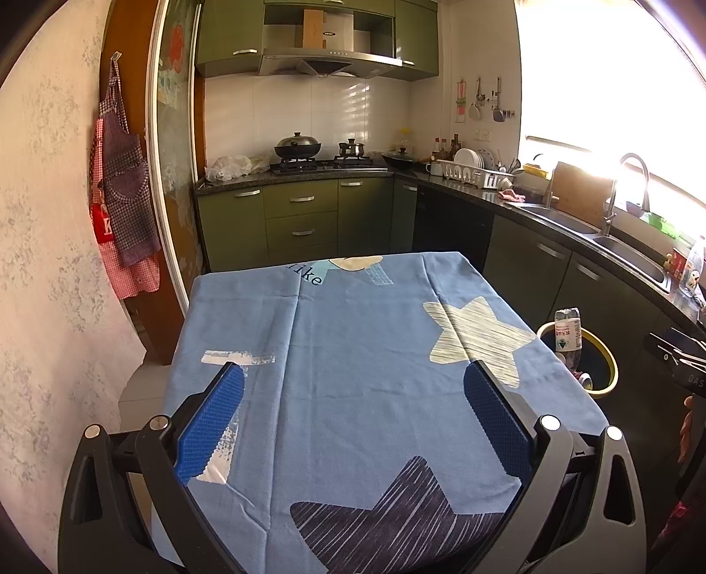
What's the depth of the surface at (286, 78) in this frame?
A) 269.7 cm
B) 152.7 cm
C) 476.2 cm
B) 152.7 cm
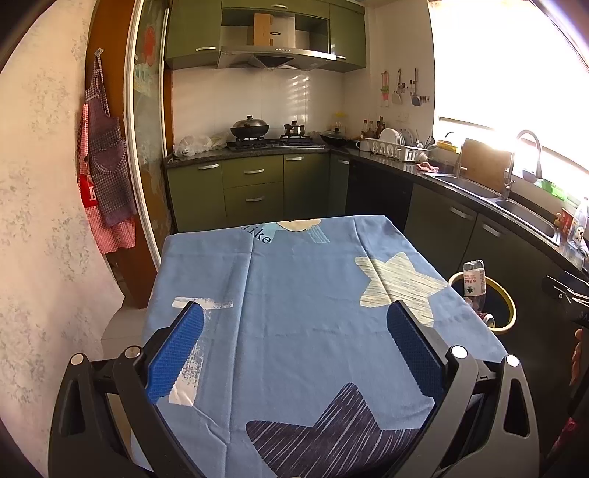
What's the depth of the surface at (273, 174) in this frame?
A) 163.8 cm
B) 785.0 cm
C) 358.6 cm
A) 163.8 cm
